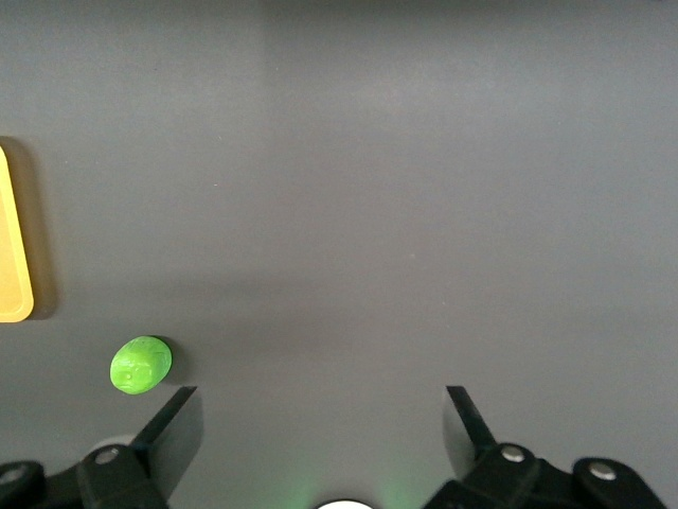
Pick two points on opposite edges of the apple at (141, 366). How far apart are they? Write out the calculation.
True span: about 7.3 cm
Opposite edges: (122, 347), (158, 383)
Span in the image = sqrt((158 - 122)^2 + (383 - 347)^2) = 51 px
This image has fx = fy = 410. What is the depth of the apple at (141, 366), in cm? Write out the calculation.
Depth = focal length * true span / span in the image = 410 * 7.3 / 51 = 58.7 cm
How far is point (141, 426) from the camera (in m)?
0.658
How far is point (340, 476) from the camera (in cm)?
67.7
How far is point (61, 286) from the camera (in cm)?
60.3
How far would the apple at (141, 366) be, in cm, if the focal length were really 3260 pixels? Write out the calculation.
Depth = focal length * true span / span in the image = 3260 * 7.3 / 51 = 466.6 cm
